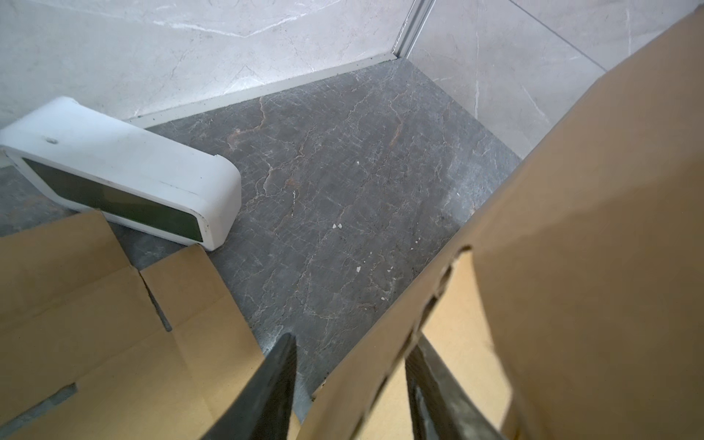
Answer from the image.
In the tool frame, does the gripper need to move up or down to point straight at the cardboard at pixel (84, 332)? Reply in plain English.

In the tool frame, pointing straight at the cardboard at pixel (84, 332) requires the gripper to move down.

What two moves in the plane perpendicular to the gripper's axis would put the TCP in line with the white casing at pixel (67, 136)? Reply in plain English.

Move the gripper 18.3 cm to the left and 5.5 cm up.

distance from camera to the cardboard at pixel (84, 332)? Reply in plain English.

17.2 cm or so.

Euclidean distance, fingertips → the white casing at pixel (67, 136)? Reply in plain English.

Estimated at 21.7 cm.

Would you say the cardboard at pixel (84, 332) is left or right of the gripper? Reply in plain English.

It's left for the cardboard at pixel (84, 332).

